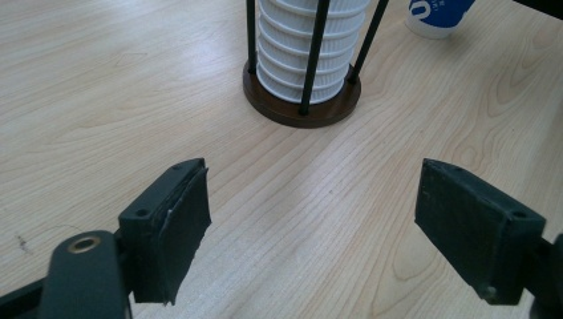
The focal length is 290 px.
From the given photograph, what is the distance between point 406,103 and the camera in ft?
0.892

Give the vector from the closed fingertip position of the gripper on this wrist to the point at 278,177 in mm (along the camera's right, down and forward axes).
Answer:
(-12, 5, 95)

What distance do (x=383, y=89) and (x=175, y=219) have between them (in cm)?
25.5

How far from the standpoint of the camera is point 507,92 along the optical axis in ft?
0.980

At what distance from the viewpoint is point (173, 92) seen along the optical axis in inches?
9.76

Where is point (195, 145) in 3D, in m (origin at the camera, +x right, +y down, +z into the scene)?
(-0.065, -0.011, 0.218)

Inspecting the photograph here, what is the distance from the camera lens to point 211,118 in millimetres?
235

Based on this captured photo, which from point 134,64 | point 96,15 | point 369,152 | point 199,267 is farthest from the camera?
point 96,15

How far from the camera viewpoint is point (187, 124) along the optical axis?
22.9cm

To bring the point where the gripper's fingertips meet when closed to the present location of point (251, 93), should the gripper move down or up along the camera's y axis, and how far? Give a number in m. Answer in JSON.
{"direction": "up", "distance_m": 0.063}

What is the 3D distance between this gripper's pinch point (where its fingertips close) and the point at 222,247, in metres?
0.090

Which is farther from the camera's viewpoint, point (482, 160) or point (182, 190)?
point (482, 160)

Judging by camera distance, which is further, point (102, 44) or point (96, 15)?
point (96, 15)

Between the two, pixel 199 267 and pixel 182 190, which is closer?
pixel 182 190

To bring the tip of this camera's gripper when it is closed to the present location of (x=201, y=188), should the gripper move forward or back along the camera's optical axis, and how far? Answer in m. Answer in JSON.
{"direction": "back", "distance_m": 0.022}

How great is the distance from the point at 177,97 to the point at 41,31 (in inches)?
6.54

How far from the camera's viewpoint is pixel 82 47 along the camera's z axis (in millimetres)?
271

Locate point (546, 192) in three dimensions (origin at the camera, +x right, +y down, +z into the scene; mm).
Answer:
(208, 26, 225)

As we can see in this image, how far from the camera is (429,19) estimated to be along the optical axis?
0.332 metres

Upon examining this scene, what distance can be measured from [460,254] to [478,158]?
0.203m

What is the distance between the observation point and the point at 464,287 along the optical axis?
0.175 meters

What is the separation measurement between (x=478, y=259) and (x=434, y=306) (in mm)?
125

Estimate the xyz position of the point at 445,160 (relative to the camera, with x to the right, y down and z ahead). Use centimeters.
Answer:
(13.4, 0.0, 23.5)

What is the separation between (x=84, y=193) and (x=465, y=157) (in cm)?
28.8

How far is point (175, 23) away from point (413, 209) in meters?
0.295

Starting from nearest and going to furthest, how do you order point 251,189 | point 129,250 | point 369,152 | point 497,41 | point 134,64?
point 129,250
point 251,189
point 369,152
point 134,64
point 497,41

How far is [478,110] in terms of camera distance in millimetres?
276
